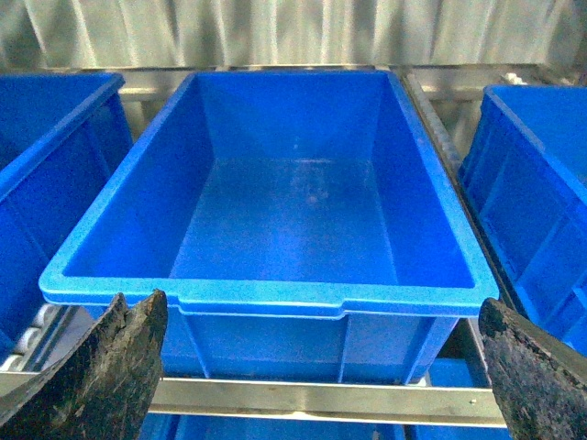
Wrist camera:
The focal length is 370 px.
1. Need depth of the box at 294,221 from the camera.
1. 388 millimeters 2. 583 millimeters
2. 583 millimeters
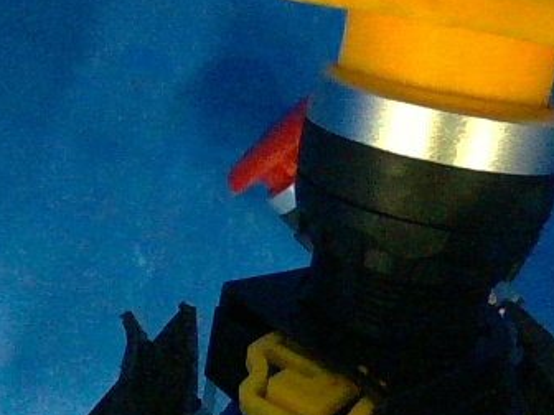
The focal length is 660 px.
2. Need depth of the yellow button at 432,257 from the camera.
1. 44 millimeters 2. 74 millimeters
2. 74 millimeters
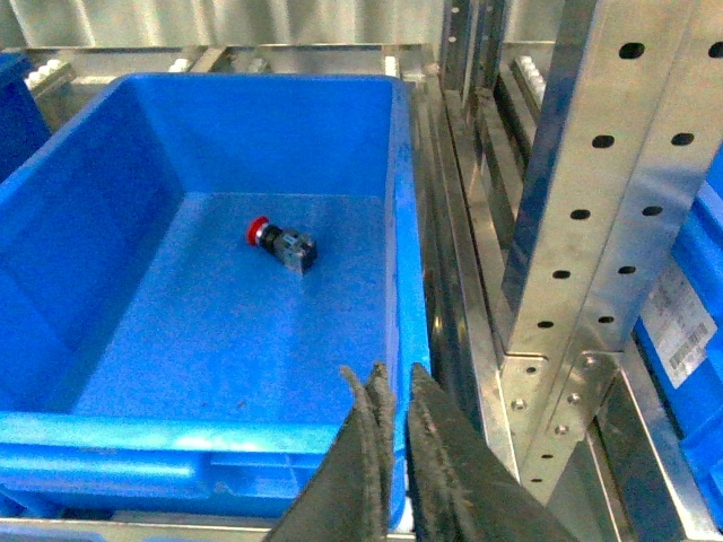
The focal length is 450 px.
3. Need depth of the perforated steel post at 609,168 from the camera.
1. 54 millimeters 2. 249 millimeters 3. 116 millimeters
2. 249 millimeters
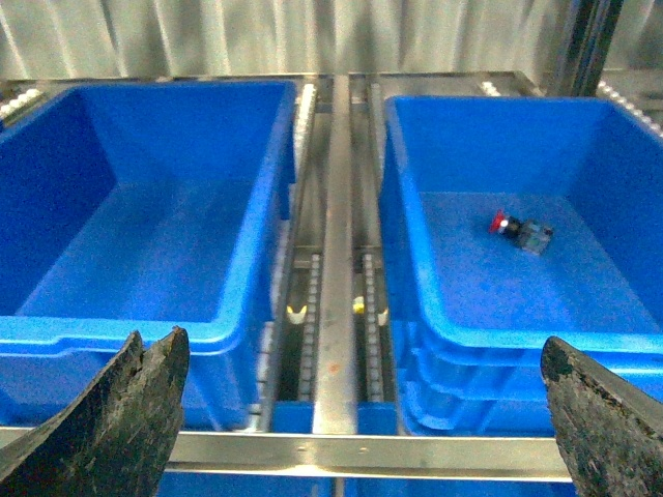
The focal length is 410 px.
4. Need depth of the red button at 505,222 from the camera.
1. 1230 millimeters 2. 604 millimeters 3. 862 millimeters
2. 604 millimeters
